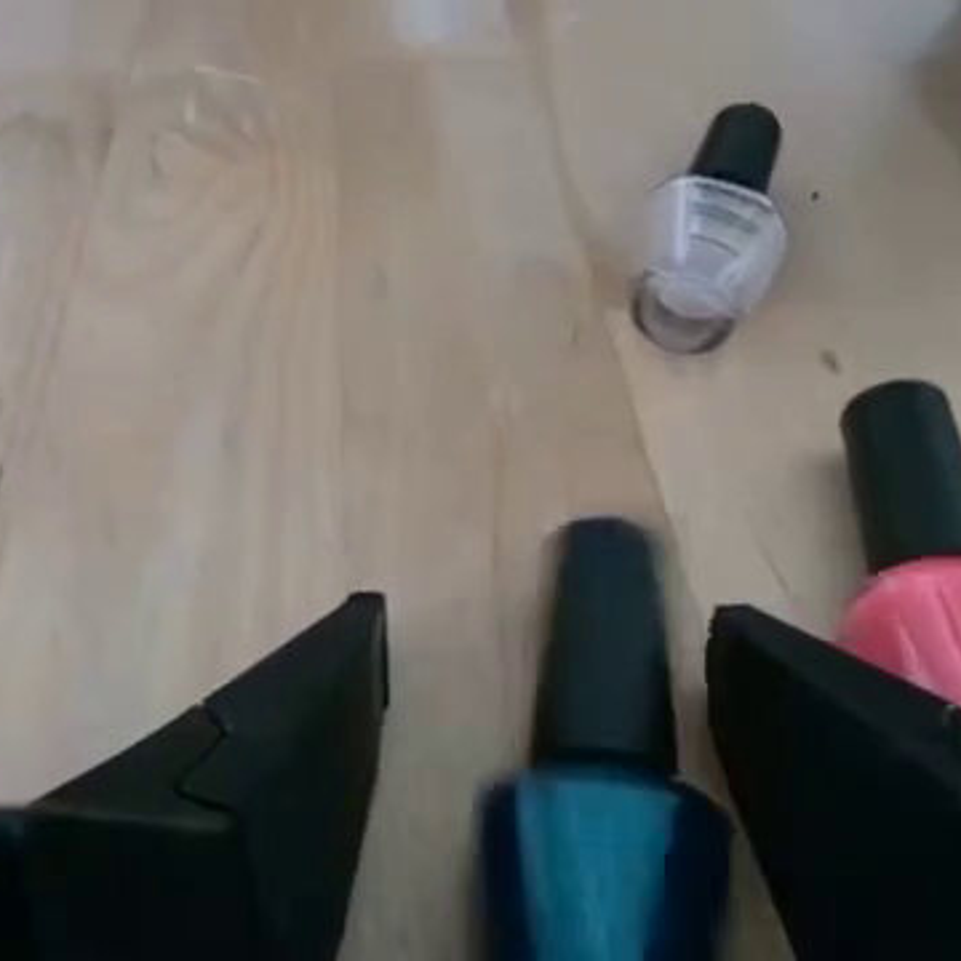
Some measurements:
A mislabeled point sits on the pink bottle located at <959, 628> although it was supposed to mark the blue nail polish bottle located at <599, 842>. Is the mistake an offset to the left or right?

right

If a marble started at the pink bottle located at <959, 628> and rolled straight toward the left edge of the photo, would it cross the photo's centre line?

yes

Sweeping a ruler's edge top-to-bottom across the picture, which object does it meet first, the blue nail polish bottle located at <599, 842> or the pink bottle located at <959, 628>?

the pink bottle

